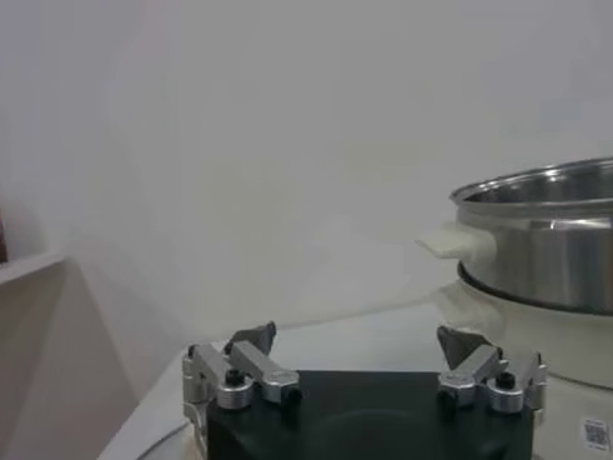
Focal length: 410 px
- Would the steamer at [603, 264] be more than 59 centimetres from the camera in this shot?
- Nope
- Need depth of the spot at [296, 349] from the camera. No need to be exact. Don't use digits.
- Sixty-five centimetres
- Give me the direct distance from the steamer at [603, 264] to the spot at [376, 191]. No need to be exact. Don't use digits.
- Forty-five centimetres
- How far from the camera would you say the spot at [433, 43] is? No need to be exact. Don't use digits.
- Sixty-three centimetres
